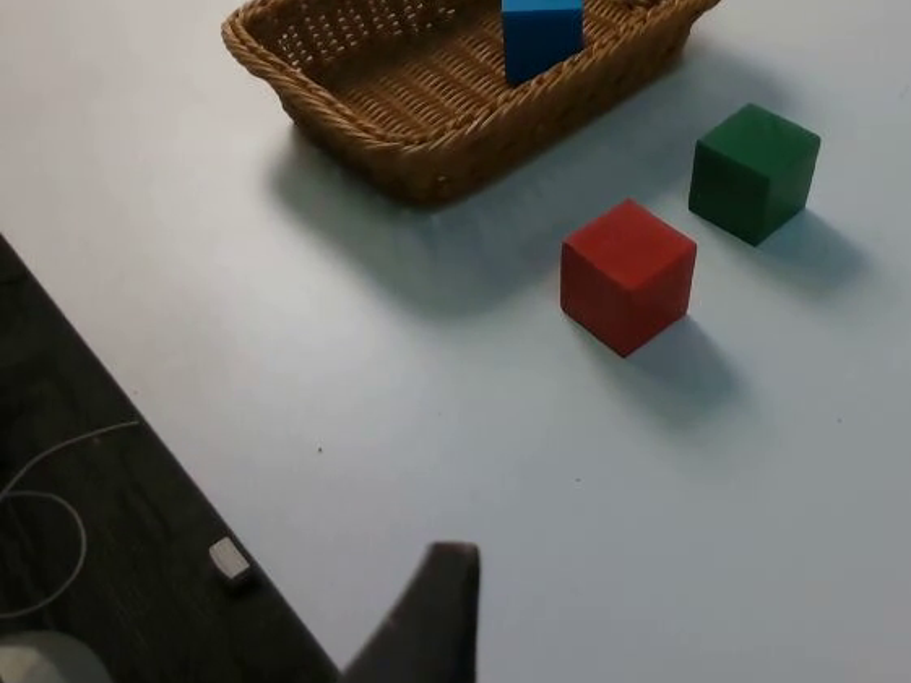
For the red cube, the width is 7.6 centimeters.
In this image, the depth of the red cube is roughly 47.9 centimeters.
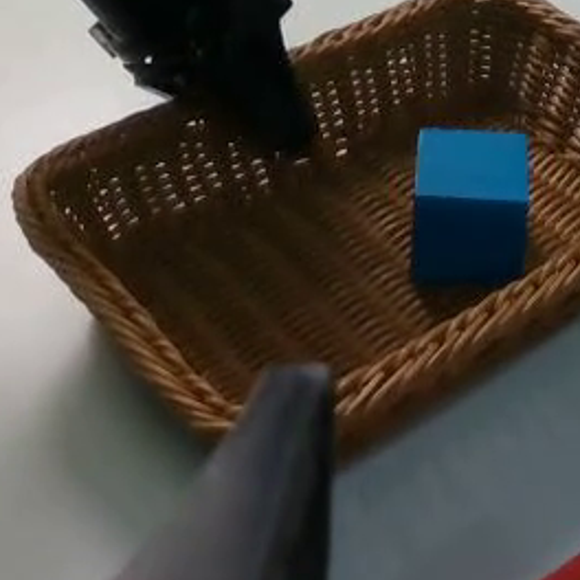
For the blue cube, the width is 5.0 centimeters.
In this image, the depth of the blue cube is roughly 58.3 centimeters.
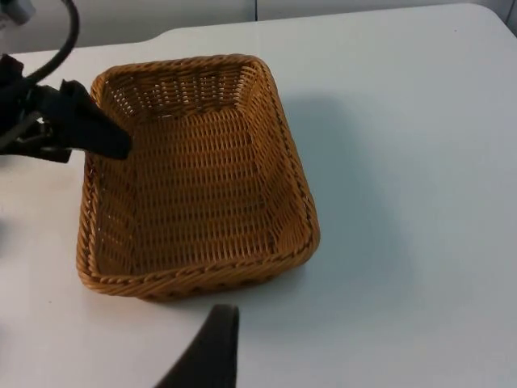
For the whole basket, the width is 19.9 centimeters.
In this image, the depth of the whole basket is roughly 53.1 centimeters.
